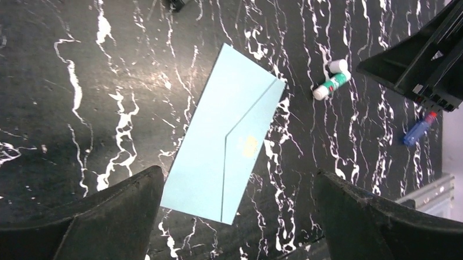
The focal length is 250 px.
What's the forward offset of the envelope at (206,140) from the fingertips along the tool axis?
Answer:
5.0 inches
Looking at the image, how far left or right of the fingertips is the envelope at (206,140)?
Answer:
1.7 inches to the left
